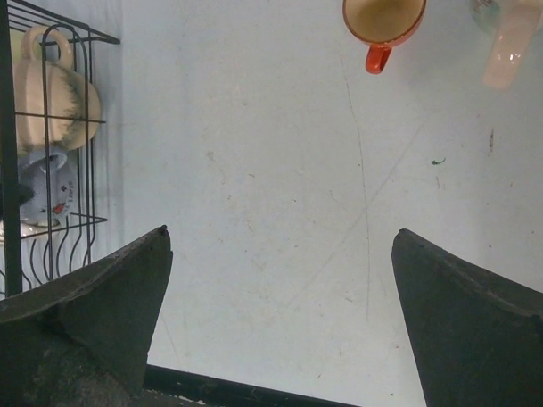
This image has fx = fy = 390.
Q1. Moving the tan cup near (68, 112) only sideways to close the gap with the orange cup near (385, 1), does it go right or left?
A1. right

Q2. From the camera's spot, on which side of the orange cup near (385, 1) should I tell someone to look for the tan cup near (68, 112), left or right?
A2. left

